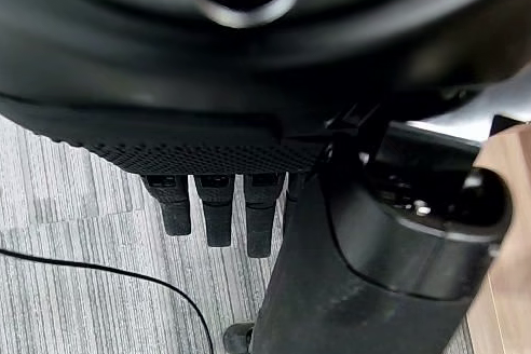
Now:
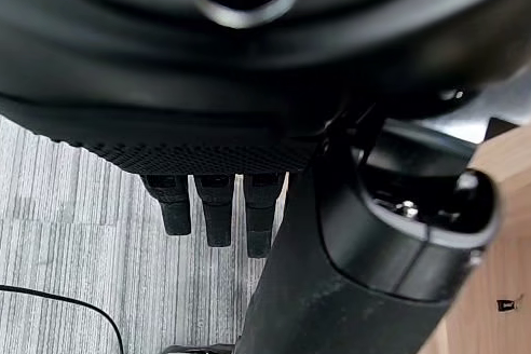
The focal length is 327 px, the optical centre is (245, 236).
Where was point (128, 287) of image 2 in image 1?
[173, 272]
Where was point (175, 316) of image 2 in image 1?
[228, 293]
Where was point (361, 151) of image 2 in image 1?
on the gripper
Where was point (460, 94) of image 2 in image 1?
on the gripper
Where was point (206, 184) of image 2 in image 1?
on the gripper
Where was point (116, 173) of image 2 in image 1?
hidden
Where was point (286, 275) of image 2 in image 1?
on the gripper
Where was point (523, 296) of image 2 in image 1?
out of view
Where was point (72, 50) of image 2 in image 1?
on the gripper
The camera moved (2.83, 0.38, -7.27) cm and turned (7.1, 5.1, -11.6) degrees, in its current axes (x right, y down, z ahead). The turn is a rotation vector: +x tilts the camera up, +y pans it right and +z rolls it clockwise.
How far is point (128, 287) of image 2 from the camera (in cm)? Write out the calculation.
In image 1: (173, 272)
Lens distortion: small
Without the rotation = (173, 272) rotated by (-7.1, -5.1, 11.6) degrees = (130, 296)
Shift in y = 296 - 287 = 9 px, too small to triangulate
Estimated depth ≈ 60.4 cm
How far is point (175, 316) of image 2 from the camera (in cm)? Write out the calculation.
In image 1: (228, 293)
Lens distortion: small
Without the rotation = (228, 293) rotated by (-7.1, -5.1, 11.6) degrees = (182, 329)
Shift in y = 329 - 316 = 13 px
Pixels from centre = 329 - 236 = 93 px
Depth = (focal length · move down - pixels from centre · move ahead) / shift = (327 · 0.38 - 93 · (-7.27)) / 13 = (124.26 - (-676.11)) / 13 = 800.37 / 13 = 61.6 cm
